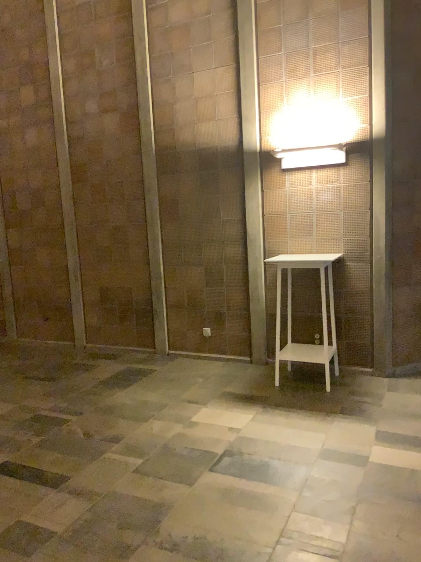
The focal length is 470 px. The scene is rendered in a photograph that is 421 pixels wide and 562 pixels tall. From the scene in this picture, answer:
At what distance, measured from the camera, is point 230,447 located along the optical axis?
317 cm

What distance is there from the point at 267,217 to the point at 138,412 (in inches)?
89.2

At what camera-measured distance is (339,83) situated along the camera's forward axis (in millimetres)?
4277

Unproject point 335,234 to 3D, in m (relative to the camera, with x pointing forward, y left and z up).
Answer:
(4.49, -1.22, 0.39)

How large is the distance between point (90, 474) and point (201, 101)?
12.2 feet

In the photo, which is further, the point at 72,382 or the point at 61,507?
the point at 72,382

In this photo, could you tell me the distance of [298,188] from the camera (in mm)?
4574

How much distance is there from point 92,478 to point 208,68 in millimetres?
3971

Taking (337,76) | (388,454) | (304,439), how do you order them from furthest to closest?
1. (337,76)
2. (304,439)
3. (388,454)

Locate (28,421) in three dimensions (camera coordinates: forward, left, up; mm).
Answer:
(3734, 1453, -1176)

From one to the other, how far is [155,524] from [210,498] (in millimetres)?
349

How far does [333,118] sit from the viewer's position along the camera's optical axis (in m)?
4.34

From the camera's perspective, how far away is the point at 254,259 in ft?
15.8

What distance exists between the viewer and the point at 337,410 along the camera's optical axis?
3697mm

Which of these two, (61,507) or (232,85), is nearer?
(61,507)

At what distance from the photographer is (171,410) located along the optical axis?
3.85m

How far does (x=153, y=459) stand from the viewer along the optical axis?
3.07m

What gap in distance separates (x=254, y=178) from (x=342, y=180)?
0.87 meters

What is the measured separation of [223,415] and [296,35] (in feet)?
11.5

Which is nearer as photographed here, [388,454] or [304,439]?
[388,454]

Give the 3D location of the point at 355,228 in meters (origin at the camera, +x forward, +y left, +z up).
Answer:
(4.40, -1.38, 0.44)

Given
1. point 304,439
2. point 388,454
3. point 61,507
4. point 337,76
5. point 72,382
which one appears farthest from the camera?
point 72,382

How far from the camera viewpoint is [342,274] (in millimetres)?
4500
